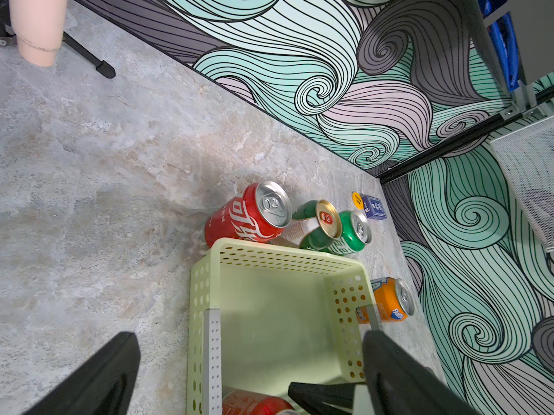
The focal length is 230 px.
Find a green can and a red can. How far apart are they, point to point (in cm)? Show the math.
Green can: at (357, 235), depth ≈ 35.7 cm
Red can: at (255, 216), depth ≈ 25.0 cm
Offset across the image ≈ 16.1 cm
Depth offset = 35.7 − 25.0 = 10.7 cm
Distance = √(offset across the image² + depth offset²) = √(16.1² + 10.7²) = 19.3 cm
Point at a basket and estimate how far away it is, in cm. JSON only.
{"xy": [276, 299], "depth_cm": 35.7}
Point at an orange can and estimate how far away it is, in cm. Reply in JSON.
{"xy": [392, 293], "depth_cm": 36.5}
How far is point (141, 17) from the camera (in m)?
0.39
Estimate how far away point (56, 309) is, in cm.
20.9
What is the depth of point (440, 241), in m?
0.73
